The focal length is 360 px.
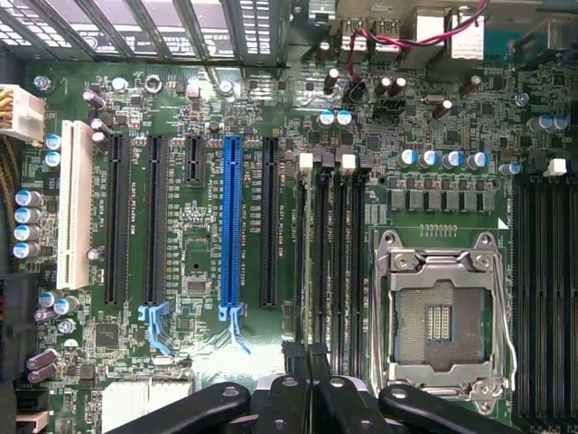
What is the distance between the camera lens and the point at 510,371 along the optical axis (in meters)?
0.20

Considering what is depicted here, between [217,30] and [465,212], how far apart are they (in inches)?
6.49

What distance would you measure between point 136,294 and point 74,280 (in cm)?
3.1

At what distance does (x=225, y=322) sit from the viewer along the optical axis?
0.20m

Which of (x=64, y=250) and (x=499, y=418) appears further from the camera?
(x=499, y=418)

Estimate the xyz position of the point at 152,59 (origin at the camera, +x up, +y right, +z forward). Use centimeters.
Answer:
(8.9, -7.5, 19.5)

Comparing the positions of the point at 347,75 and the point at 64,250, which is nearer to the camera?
the point at 64,250

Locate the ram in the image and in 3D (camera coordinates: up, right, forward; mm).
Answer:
(308,254), at (-18, 11, 191)

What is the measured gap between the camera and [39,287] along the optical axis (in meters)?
0.19

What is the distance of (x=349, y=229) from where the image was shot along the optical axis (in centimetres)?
20.0

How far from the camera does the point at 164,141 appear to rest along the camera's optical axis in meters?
0.20

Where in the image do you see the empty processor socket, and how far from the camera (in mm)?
[442,316], 199 mm

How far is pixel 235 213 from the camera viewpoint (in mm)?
193

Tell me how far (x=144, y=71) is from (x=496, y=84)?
20.4cm

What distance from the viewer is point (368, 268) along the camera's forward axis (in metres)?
0.20

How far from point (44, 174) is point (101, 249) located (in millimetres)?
51

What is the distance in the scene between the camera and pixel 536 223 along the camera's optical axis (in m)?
0.20

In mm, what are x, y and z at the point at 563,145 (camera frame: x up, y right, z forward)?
(45, 163, 209)
